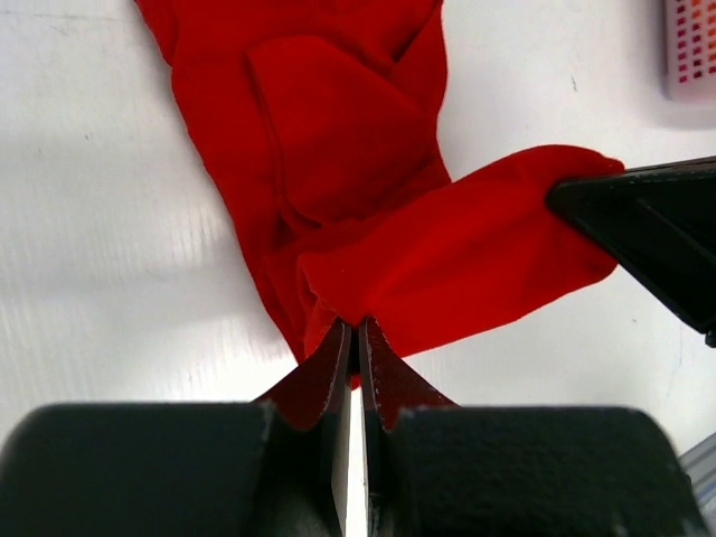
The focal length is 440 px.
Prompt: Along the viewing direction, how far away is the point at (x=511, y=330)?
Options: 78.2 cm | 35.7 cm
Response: 35.7 cm

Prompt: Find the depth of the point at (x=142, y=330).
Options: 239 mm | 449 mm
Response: 239 mm

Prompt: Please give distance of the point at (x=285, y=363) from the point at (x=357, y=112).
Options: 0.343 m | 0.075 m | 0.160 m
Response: 0.160 m

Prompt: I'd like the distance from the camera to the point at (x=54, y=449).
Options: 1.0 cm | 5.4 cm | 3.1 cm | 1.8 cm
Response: 3.1 cm

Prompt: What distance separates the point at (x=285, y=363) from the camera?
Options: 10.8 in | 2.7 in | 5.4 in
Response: 10.8 in

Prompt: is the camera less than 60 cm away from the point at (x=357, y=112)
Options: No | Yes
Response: Yes

